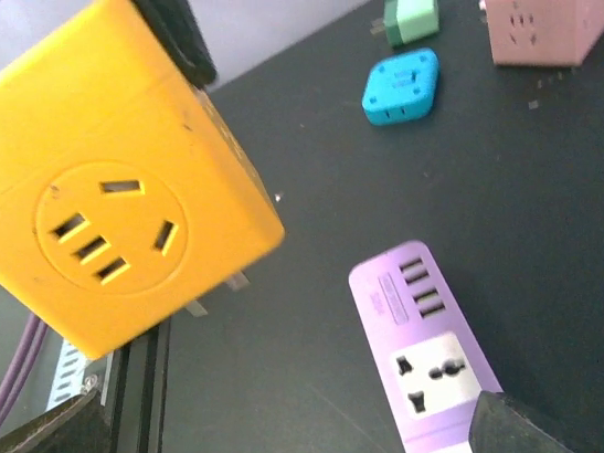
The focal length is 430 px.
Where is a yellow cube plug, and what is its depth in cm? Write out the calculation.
Location: (93, 210)
Opposite edges: (2, 71), (178, 308)
Size in the image = sqrt((178 - 2)^2 + (308 - 71)^2) = 295 px
Physical size: about 5.8 cm
Depth = focal length * physical size / size in the image = 430 * 5.8 / 295 = 8.5 cm
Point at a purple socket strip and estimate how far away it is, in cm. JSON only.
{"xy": [432, 382], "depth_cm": 20.1}
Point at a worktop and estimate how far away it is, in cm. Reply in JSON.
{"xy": [292, 441], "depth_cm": 25.1}
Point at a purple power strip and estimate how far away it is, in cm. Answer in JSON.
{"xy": [426, 354], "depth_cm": 20.9}
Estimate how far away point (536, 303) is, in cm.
22.5
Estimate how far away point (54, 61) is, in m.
0.076
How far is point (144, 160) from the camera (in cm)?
8.7
